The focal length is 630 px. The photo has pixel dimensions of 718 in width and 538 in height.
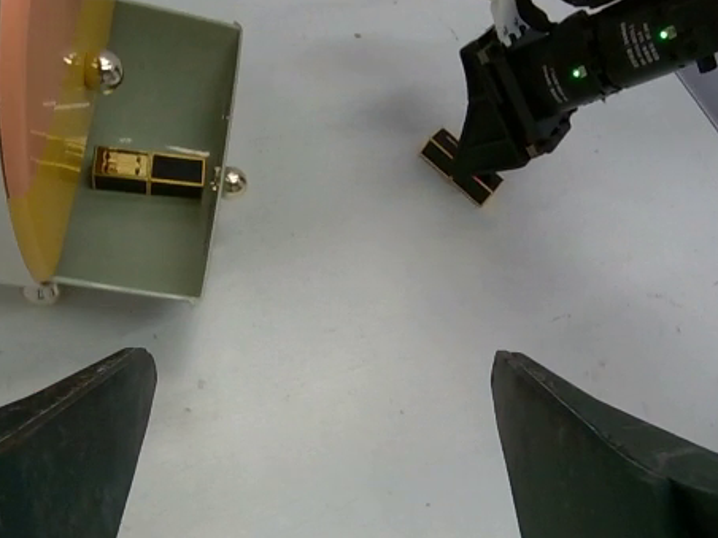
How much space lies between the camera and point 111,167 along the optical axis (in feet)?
1.375

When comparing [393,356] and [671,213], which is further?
[671,213]

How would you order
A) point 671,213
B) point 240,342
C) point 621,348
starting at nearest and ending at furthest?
point 240,342 < point 621,348 < point 671,213

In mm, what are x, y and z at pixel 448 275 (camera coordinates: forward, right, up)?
(516, 74, -6)

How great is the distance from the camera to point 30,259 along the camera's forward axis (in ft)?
0.938

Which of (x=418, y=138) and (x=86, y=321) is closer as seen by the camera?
(x=86, y=321)

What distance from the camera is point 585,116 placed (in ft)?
2.176

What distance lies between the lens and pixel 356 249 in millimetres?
499

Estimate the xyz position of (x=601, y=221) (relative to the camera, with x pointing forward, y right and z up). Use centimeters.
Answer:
(60.1, 23.1, 4.5)

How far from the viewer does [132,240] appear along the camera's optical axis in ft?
1.412

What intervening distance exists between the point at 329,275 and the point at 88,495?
37.3 centimetres

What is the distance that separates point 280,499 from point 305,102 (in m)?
0.333

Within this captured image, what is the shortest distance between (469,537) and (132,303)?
28.2 centimetres

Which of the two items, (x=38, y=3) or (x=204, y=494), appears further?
(x=204, y=494)

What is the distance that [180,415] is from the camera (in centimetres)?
39.9

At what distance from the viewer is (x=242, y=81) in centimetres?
54.0

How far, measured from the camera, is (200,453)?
0.393m

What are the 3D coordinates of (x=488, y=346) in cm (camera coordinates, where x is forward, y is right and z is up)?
(49.8, 10.3, -6.2)

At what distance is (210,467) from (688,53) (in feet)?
1.263

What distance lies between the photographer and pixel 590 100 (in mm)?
436

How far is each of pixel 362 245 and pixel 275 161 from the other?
0.328ft

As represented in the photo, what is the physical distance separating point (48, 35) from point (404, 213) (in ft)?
1.077

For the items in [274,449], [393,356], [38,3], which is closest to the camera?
[38,3]
